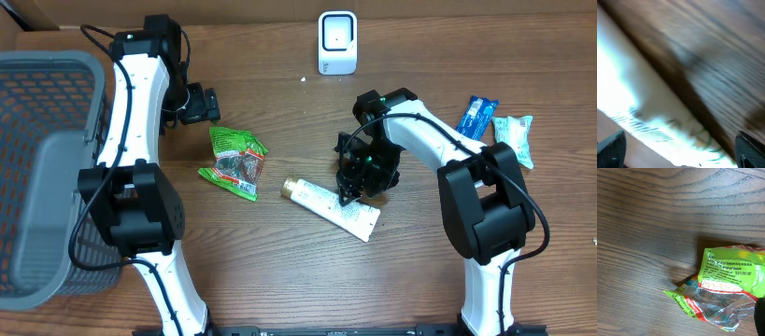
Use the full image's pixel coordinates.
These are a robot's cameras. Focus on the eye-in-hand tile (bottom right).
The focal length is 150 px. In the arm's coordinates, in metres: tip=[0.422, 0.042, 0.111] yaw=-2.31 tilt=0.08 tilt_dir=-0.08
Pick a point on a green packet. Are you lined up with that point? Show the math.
Green packet: at (738, 284)
Spot straight below the gripper: (677, 243)
Offset right in the picture ≈ 0.070 m
Offset up in the picture ≈ -0.028 m
Picture right, in the arm's axes = (cos(yaw), sin(yaw)) = (cos(-2.31), sin(-2.31)) = (-0.674, -0.739)
Picture up, in the arm's axes = (-sin(yaw), cos(yaw)) = (0.739, -0.674)
Move = offset right × picture right + offset up × picture up = 0.070 × (-0.674, -0.739) + (-0.028) × (0.739, -0.674) = (-0.068, -0.033) m
Target = tip + move = (0.422, 0.042) + (-0.068, -0.033) = (0.354, 0.009) m
Distance to move = √((-0.068)² + (-0.033)²) = 0.076 m
Lined up (within 0.02 m)? 0.076 ≥ 0.02, so no
